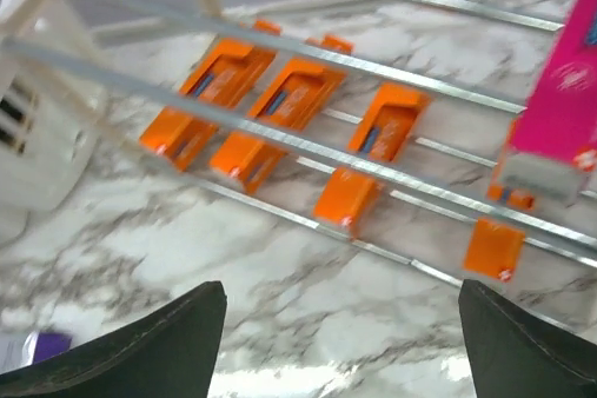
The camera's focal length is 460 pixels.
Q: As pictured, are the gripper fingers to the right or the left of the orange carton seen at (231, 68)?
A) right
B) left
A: A
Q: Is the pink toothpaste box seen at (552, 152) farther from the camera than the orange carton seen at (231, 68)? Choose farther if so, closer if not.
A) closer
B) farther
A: A
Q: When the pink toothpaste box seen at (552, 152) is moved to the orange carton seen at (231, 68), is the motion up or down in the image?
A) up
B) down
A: A
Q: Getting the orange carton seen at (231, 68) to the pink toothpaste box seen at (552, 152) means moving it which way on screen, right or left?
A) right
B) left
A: A
